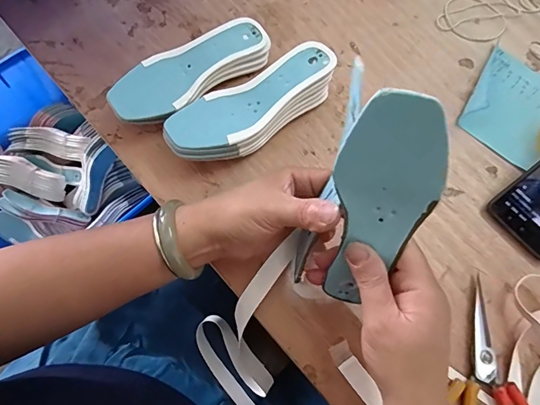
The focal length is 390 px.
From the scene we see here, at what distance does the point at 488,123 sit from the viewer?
45.1 cm

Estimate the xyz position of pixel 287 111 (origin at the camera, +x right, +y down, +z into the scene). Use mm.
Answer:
(17, -93, 403)

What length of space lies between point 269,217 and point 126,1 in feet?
1.197

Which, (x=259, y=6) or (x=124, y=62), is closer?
(x=124, y=62)

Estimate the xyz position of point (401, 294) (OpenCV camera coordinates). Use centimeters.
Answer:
(8.9, 6.3, 27.1)

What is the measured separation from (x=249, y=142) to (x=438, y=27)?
302 mm

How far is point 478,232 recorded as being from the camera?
0.408m

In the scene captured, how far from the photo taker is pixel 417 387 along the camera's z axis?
256 mm

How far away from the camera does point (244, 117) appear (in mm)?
393

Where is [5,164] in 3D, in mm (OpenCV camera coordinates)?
(-678, -98, 979)

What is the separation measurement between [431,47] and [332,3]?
0.442 ft

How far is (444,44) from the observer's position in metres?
0.493

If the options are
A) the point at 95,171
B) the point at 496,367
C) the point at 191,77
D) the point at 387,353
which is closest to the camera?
the point at 387,353

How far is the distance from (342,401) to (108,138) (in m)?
0.343

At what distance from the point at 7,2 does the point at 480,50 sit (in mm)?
574

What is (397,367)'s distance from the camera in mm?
259

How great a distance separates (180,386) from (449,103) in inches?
17.15

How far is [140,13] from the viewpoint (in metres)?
0.470

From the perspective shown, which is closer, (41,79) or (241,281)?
(241,281)

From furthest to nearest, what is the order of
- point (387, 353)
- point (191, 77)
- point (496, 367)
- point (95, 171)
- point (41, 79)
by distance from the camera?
point (41, 79) > point (95, 171) > point (191, 77) > point (496, 367) > point (387, 353)

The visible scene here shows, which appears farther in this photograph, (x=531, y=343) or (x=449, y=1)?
(x=449, y=1)

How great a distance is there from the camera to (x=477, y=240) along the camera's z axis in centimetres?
40.4

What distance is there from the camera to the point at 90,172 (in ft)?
3.288
